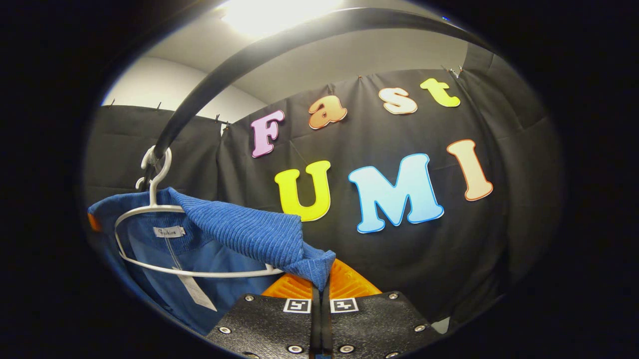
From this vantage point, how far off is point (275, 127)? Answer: Depth: 1.001 meters.
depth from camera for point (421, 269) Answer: I'd estimate 0.510 meters.
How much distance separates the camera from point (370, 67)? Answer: Somewhere near 1.897 meters.
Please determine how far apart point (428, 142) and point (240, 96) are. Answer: Looks like 2.549 meters.
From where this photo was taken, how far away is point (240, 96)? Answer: Its depth is about 1.917 meters.
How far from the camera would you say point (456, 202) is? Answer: Estimated at 0.540 meters.
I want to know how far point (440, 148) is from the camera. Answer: Looks like 0.615 meters.
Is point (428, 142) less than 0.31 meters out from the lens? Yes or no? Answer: No
